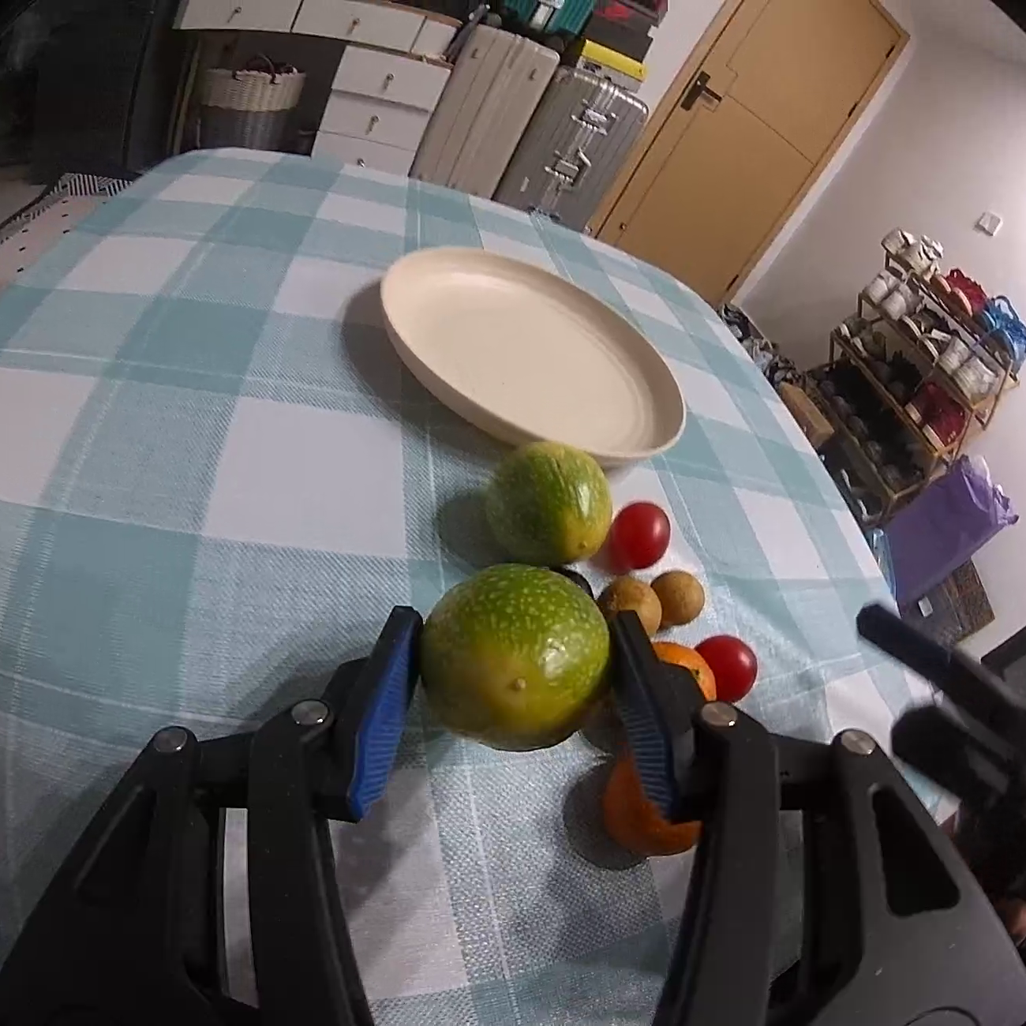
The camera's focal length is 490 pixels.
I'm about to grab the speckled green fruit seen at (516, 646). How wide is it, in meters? 0.042 m
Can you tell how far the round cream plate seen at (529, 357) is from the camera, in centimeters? 29.2 cm
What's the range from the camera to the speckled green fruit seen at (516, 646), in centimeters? 9.8 cm
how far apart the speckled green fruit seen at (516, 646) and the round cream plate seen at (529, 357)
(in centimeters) 22.7 cm
